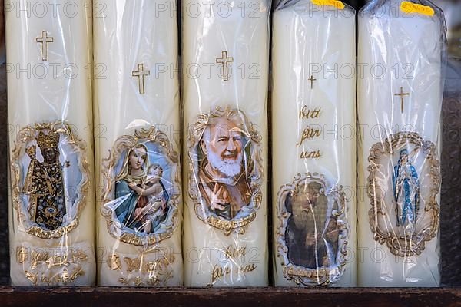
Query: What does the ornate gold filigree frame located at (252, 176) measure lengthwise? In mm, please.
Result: Estimated 90 mm.
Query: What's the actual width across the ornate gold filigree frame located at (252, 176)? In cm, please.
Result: 5.2 cm or so.
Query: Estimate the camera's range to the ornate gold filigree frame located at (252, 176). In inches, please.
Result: Roughly 25.7 in.
